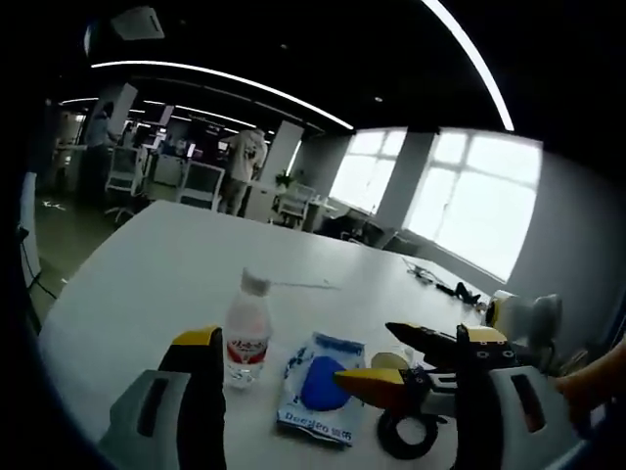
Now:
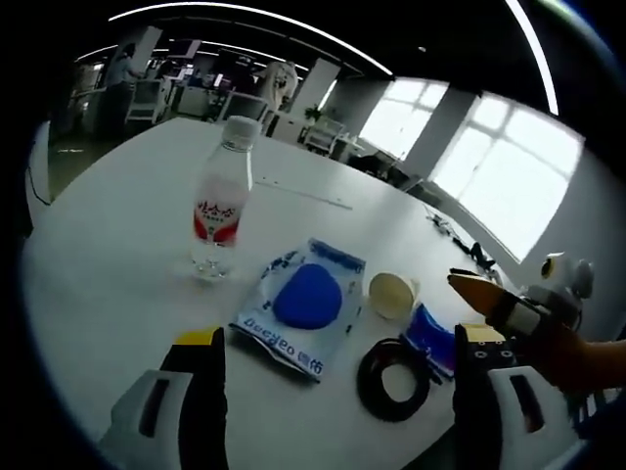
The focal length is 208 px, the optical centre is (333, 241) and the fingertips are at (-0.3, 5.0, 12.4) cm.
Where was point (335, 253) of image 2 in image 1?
[337, 342]
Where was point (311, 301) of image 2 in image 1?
[328, 387]
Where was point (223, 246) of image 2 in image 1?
[255, 365]
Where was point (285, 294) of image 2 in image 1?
[307, 386]
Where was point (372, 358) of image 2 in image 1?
[386, 419]
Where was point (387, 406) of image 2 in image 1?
[406, 449]
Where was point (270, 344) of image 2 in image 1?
[309, 428]
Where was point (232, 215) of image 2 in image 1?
[262, 347]
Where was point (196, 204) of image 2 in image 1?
[229, 340]
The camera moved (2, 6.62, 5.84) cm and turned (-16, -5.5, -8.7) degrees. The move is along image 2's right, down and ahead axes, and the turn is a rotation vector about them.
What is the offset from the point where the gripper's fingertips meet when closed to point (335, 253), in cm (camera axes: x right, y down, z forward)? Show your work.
Same point in image 1: (337, 342)
Lens distortion: too large to triangulate
Depth by eye ≈ 33.5 cm
Right of the camera = (x − centre x) × depth ÷ focal length = (335 − 333) × 33.5 ÷ 208 = 0.3 cm
Down from the camera = (y − centre y) × depth ÷ focal length = (253 − 241) × 33.5 ÷ 208 = 1.9 cm
Offset = (right, down, depth) − fingertips = (0.3, 1.9, 33.5) − (-0.3, 5.0, 12.4) = (0.6, -3.1, 21.1) cm
Is that point where the fingertips would close? no
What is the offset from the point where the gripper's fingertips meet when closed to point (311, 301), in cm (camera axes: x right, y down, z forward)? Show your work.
Same point in image 1: (328, 387)
Lens distortion: too large to triangulate
Depth by eye ≈ 24.7 cm
Right of the camera ≈ -2.7 cm
Down from the camera ≈ 7.3 cm
Offset = (right, down, depth) − fingertips = (-2.7, 7.3, 24.7) − (-0.3, 5.0, 12.4) = (-2.4, 2.3, 12.3) cm
Is that point where the fingertips would close? no
